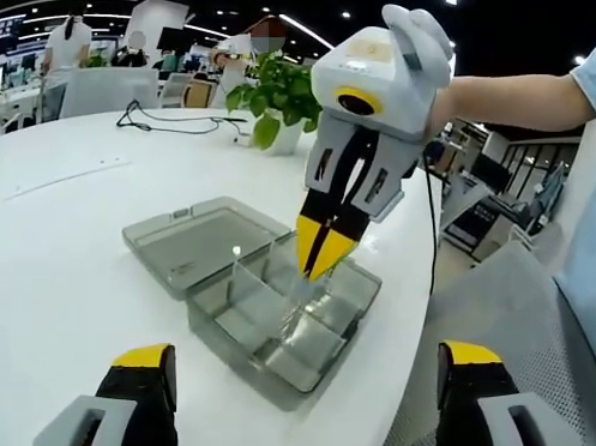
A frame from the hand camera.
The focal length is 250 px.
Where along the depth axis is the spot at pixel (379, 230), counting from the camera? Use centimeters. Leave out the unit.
48.2
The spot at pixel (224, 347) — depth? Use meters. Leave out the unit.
0.185
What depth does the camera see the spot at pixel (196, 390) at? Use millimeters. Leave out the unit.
144
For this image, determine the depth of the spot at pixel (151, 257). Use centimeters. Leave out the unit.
20.8
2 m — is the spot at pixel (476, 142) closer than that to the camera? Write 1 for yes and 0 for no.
0
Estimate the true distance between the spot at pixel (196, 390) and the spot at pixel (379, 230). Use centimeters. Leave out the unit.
42.6
